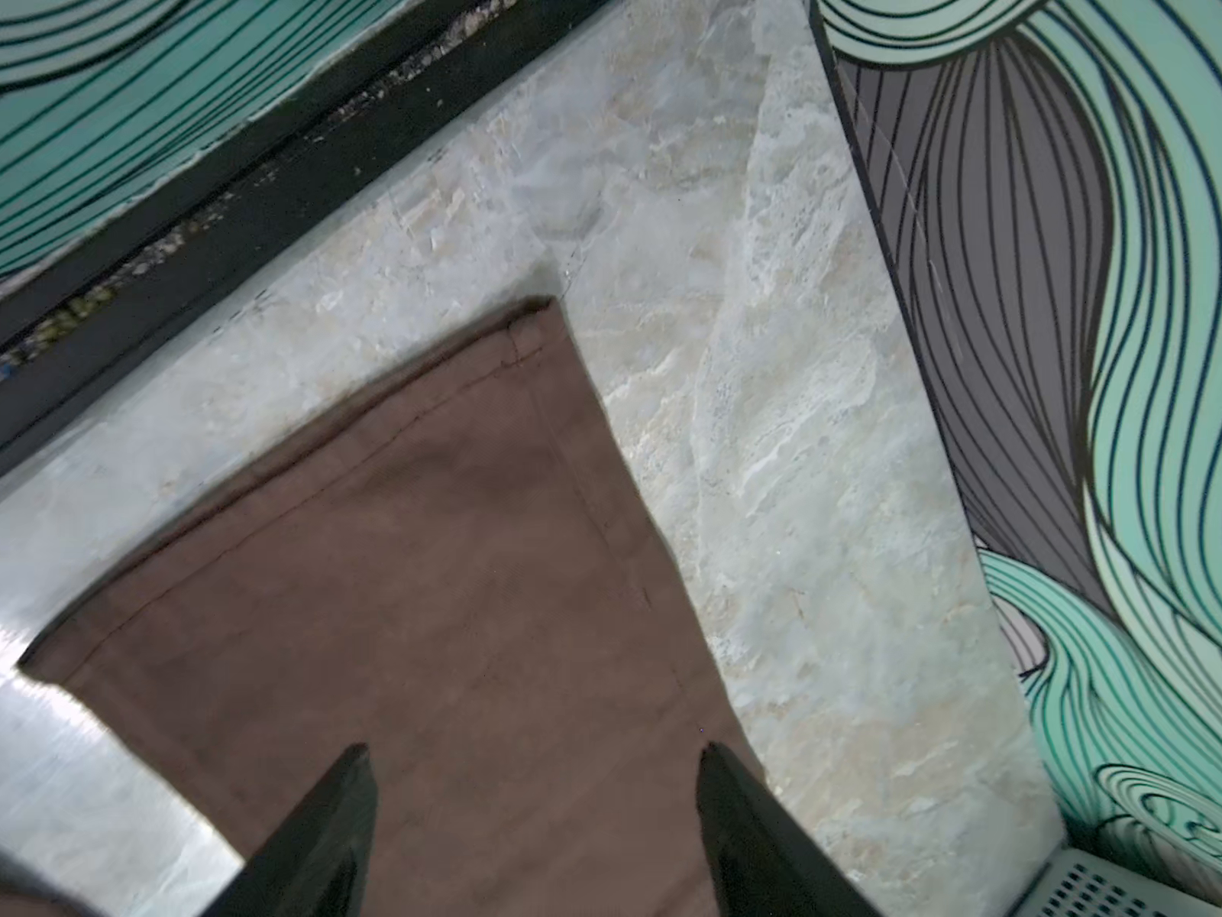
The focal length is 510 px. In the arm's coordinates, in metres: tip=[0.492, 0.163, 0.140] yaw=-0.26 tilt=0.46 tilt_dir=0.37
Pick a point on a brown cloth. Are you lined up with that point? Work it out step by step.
Brown cloth: pixel (450, 555)
Going straight down, the gripper lands at: (414, 541)
Gap right in the picture: about 0.015 m
Gap up in the picture: about -0.009 m
Picture right, in the arm's axes = (cos(yaw), sin(yaw)) = (cos(-0.26), sin(-0.26)) = (0.966, -0.257)
Picture up, in the arm's axes = (-sin(yaw), cos(yaw)) = (0.257, 0.966)
Move = gap right * picture right + gap up * picture up = 0.015 * (0.966, -0.257) + (-0.009) * (0.257, 0.966) = (0.012, -0.013) m
Target = tip + move = (0.492, 0.163) + (0.012, -0.013) = (0.504, 0.150) m
Length of the move = sqrt(0.012^2 + (-0.013)^2) = 0.018 m
Lined up (within 0.02 m)? 0.018 < 0.02, so yes
